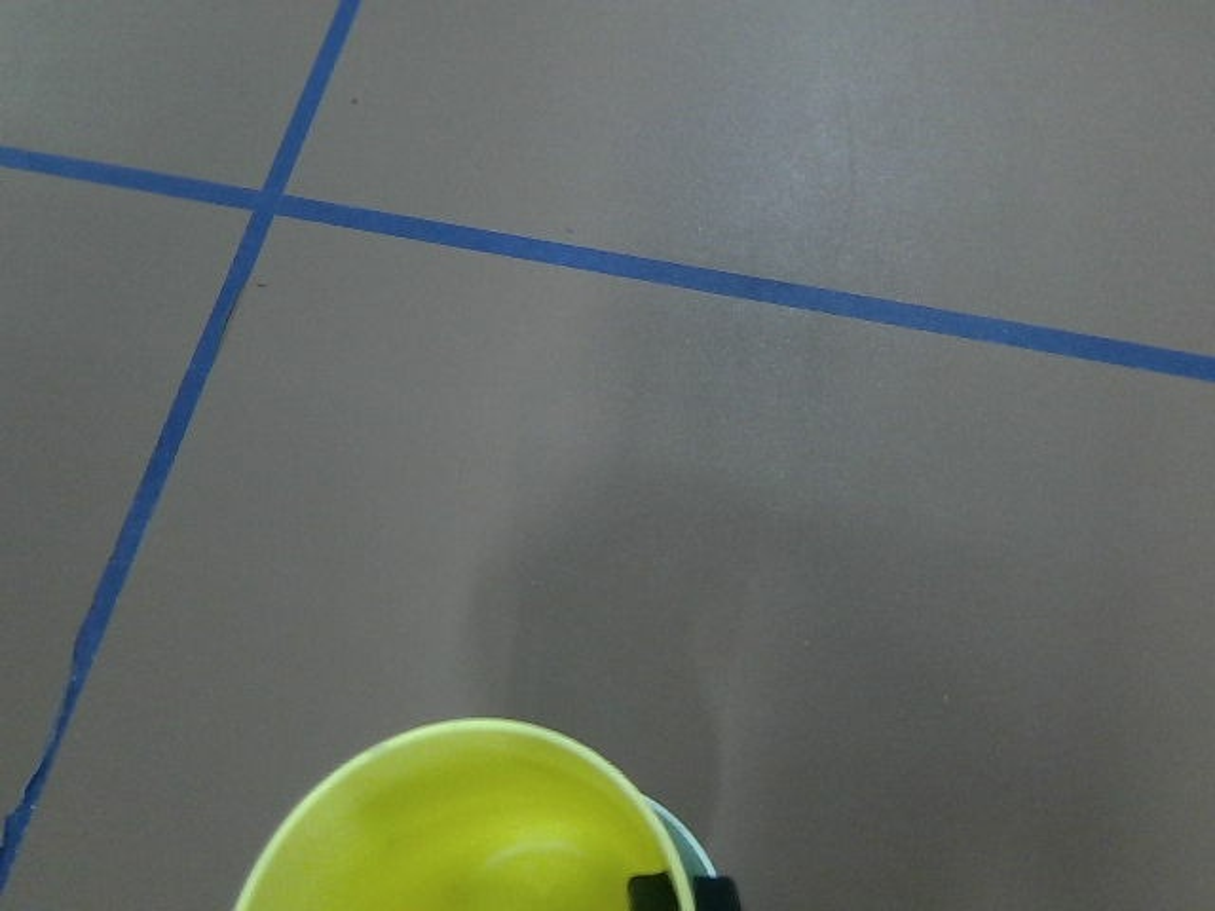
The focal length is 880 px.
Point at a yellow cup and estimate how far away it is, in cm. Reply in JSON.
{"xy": [475, 815], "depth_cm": 21.6}
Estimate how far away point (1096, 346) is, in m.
0.335
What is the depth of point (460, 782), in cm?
20.6
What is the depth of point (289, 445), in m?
0.348
